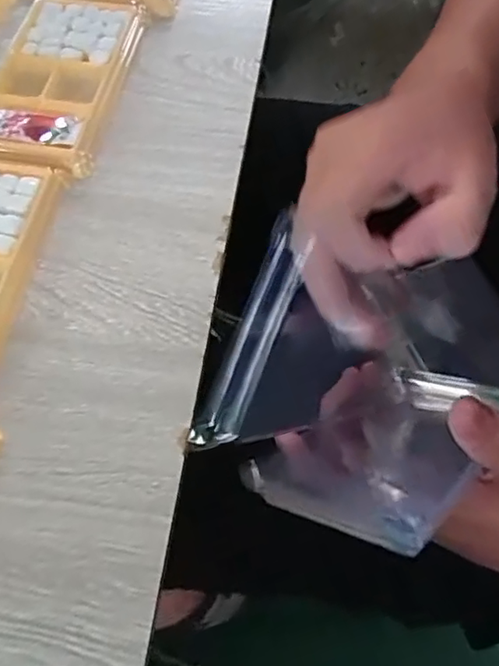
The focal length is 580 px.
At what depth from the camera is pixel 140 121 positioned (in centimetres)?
32.5

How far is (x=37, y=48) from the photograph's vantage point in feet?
1.093

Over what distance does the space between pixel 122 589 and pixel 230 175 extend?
0.199m

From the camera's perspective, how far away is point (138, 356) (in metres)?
0.272

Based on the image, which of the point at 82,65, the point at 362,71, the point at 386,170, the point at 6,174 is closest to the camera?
the point at 386,170

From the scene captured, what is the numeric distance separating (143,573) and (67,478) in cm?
4.8

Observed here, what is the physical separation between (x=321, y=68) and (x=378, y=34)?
10.1 centimetres

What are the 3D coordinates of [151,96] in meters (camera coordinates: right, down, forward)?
(-0.060, -0.144, 0.333)

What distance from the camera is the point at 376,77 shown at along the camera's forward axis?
34.69 inches

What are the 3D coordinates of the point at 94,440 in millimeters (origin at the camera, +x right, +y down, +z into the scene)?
(-67, 45, 258)

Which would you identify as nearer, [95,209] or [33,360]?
[33,360]

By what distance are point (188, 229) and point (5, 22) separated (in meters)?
0.213

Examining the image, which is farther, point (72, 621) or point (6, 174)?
point (6, 174)

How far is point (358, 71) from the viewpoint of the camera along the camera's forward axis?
861 mm

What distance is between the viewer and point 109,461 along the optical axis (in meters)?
0.255

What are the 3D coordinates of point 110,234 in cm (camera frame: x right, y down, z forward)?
(-7.2, -5.1, 29.4)

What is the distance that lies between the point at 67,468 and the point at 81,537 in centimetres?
2.7

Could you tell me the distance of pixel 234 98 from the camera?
332 millimetres

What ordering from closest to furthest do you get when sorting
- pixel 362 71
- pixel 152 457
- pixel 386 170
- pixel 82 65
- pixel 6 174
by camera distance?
pixel 386 170 → pixel 152 457 → pixel 6 174 → pixel 82 65 → pixel 362 71

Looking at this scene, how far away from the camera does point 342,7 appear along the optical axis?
0.762 meters

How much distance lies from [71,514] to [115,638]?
4.7cm

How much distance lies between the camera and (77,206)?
0.299 m

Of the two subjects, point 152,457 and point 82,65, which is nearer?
point 152,457
